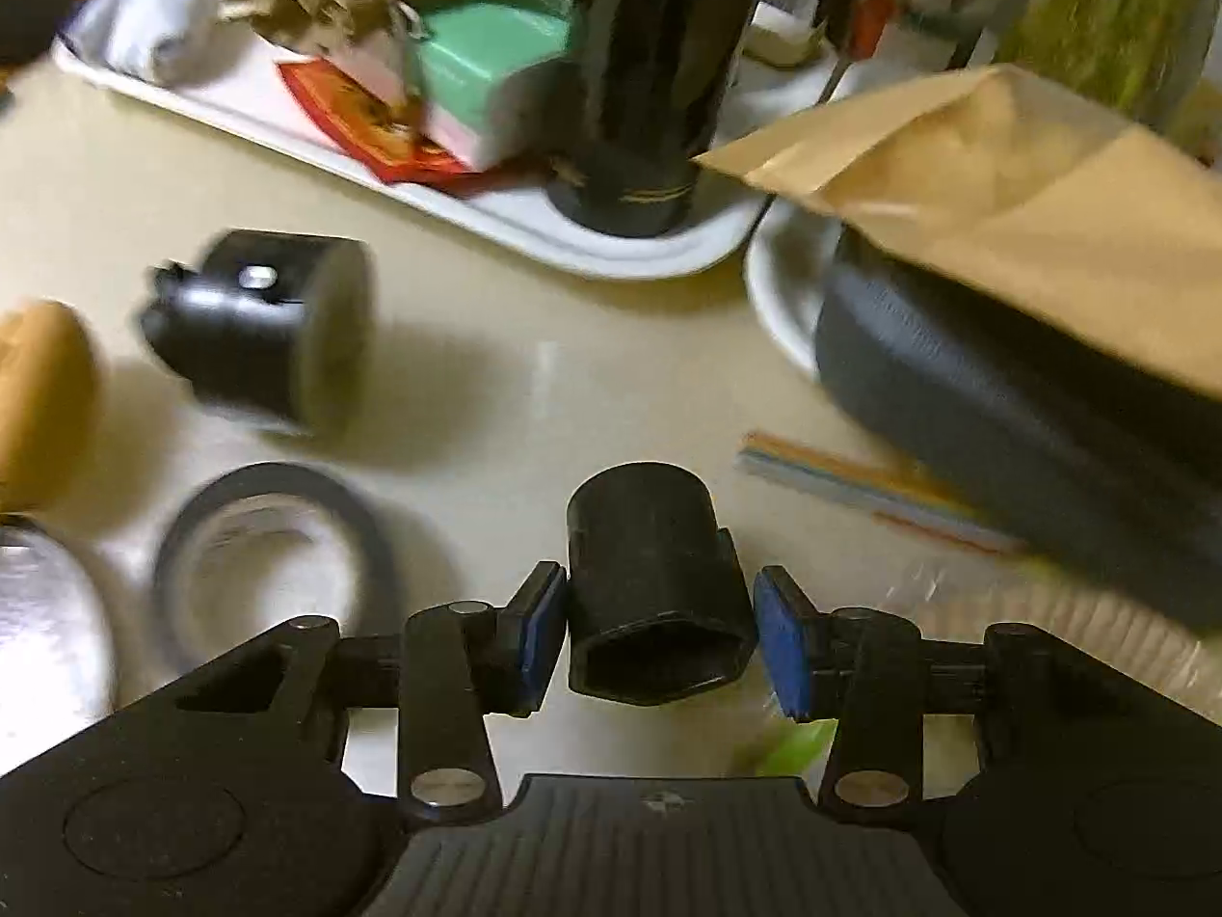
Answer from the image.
Looking at the short black cylinder located at [657, 589], how wide is it? A rough figure will do. Answer: approximately 3 cm
How long is the short black cylinder located at [657, 589], measured along its longest visible side? A rough figure will do. Answer: approximately 4 cm
What's the camera's distance to the short black cylinder located at [657, 589]? A rough figure will do. Answer: approximately 11 cm
